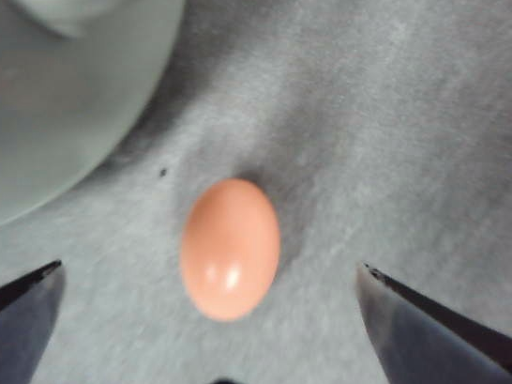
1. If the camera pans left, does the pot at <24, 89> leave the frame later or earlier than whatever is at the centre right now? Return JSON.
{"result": "later"}
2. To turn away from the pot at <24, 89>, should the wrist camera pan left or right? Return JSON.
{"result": "right"}
